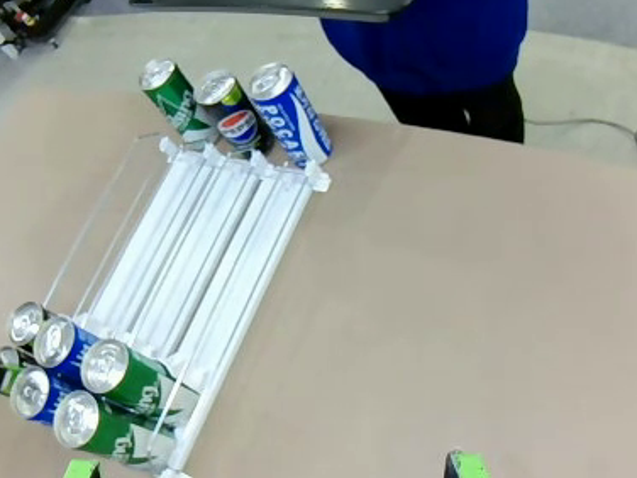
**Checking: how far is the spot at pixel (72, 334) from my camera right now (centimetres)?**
55cm.

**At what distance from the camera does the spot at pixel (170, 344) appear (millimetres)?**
666mm.

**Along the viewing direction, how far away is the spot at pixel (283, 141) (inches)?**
27in.

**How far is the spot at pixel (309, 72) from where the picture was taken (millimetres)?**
2051mm.

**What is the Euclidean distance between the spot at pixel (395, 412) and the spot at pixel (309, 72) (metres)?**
1.67m.

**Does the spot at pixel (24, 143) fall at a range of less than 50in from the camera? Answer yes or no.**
Yes.

